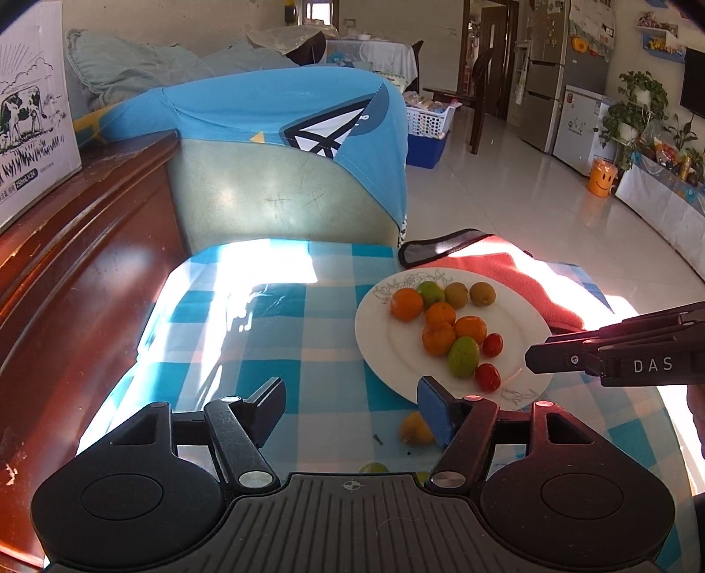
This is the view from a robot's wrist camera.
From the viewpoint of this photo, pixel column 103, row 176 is 20.6 cm away.
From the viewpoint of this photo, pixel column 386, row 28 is 318.5 cm away.
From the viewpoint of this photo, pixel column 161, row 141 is 29.5 cm away.
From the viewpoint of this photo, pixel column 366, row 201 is 41.2 cm away.
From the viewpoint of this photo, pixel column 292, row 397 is 26.3 cm away.
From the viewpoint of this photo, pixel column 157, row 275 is 34.9 cm away.
